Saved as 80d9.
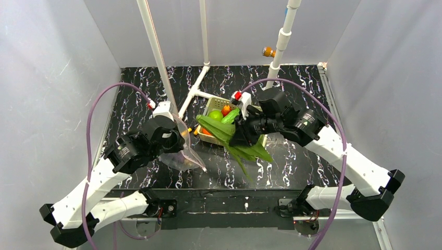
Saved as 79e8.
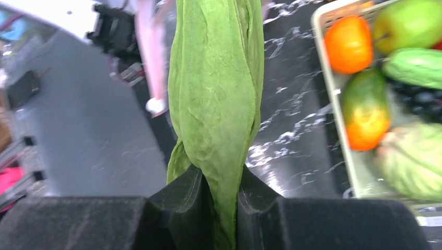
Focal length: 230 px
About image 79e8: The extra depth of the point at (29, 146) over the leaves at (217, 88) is fifty-six centimetres.
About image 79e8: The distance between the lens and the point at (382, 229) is three centimetres.
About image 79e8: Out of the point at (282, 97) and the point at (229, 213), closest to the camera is the point at (229, 213).
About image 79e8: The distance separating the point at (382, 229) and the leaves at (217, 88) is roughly eight centimetres.
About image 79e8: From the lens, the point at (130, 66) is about fifty-four centimetres away.
